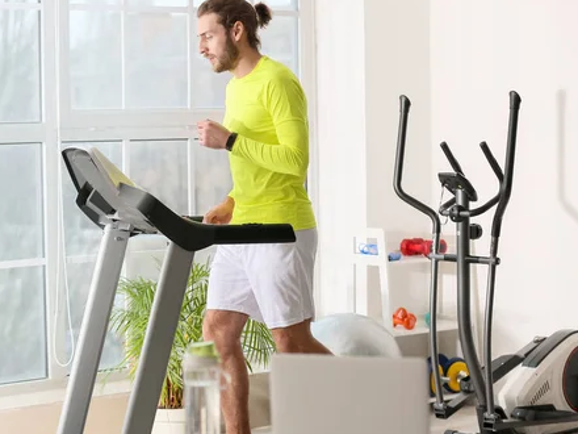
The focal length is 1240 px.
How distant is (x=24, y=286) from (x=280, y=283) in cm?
144

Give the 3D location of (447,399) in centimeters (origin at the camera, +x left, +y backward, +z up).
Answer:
(-71, -554, -82)

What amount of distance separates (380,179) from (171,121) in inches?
42.0

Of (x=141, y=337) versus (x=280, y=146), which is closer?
(x=280, y=146)

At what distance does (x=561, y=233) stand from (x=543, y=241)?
0.34ft

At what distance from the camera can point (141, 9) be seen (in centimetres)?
521

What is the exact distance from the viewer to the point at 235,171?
4022 millimetres

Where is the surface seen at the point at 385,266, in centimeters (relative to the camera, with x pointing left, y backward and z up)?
(-43, -553, -22)

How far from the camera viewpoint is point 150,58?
528 cm

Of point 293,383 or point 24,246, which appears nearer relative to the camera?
point 293,383

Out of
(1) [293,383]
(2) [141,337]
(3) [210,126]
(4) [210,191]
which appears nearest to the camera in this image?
(1) [293,383]

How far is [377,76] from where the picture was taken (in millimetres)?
5732

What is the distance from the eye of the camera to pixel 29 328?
16.2ft

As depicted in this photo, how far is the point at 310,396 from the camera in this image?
2122mm

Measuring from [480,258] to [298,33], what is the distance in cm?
160

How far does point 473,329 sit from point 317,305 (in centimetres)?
74

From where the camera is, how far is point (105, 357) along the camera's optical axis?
5.18 meters

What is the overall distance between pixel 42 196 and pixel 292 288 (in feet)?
4.85

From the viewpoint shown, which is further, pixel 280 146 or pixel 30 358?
pixel 30 358

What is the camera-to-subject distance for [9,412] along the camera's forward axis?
455 centimetres

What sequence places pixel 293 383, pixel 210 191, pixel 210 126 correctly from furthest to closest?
pixel 210 191 > pixel 210 126 > pixel 293 383

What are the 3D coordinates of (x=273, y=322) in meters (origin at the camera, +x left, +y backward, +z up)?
(0.05, -3.91, -0.33)

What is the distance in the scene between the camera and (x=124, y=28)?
17.0 ft
